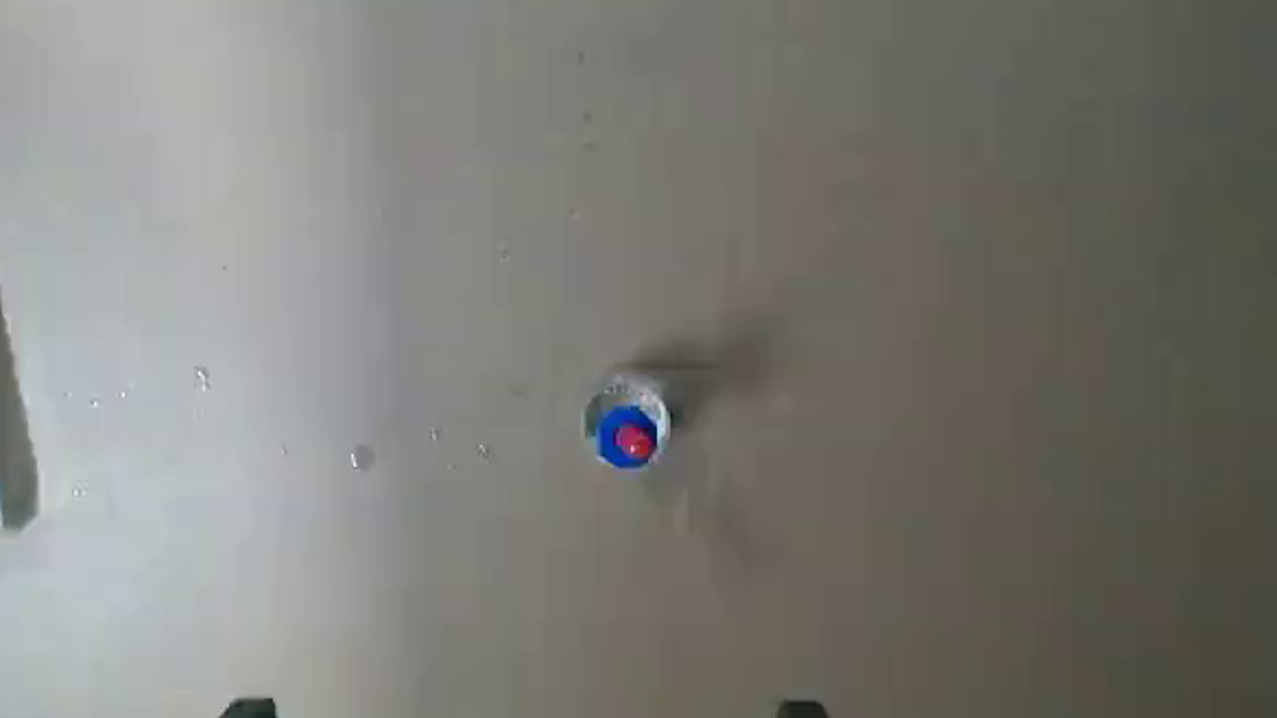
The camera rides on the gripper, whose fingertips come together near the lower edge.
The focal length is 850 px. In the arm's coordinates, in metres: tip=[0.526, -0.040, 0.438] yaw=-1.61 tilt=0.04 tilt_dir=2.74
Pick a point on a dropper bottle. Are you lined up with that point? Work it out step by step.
Dropper bottle: at (629, 437)
Going straight down, the gripper lands at: (580, 395)
Error right in the picture ≈ 0.029 m
Error up in the picture ≈ -0.009 m
Picture right, in the arm's axes = (cos(yaw), sin(yaw)) = (cos(-1.61), sin(-1.61)) = (-0.039, -0.999)
Picture up, in the arm's axes = (-sin(yaw), cos(yaw)) = (0.999, -0.039)
Move = error right × picture right + error up × picture up = 0.029 × (-0.039, -0.999) + (-0.009) × (0.999, -0.039) = (-0.010, -0.029) m
New position = tip + move = (0.526, -0.040) + (-0.010, -0.029) = (0.516, -0.069) m
Distance to move = √((-0.010)² + (-0.029)²) = 0.031 m
Lined up (within 0.02 m)? 0.031 ≥ 0.02, so no
